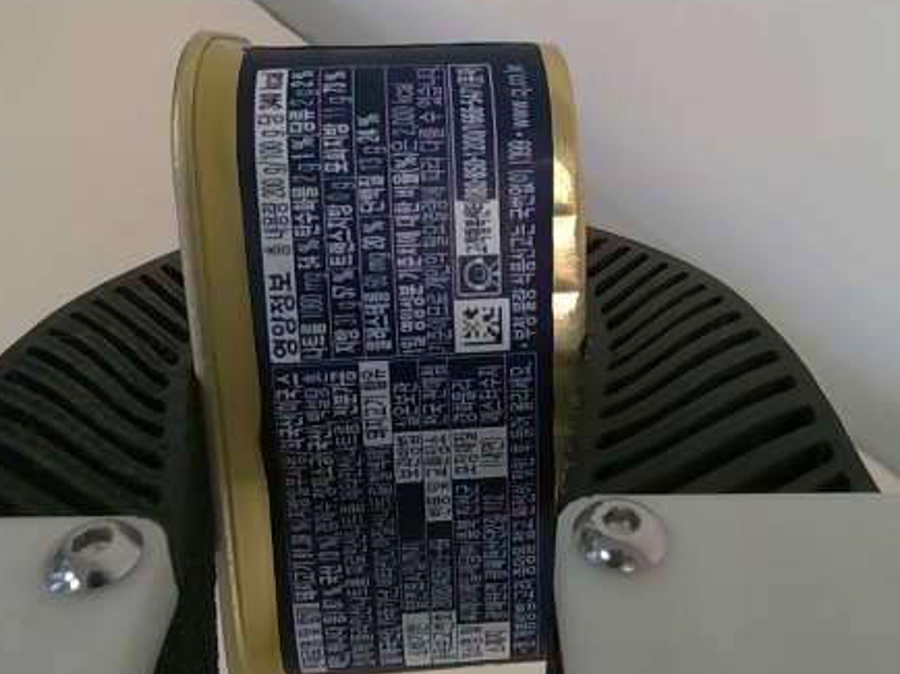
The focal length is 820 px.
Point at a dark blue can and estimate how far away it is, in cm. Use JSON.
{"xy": [397, 363], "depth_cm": 9.1}
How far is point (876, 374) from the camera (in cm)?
39.8
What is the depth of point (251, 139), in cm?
8.7
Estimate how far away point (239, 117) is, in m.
0.087
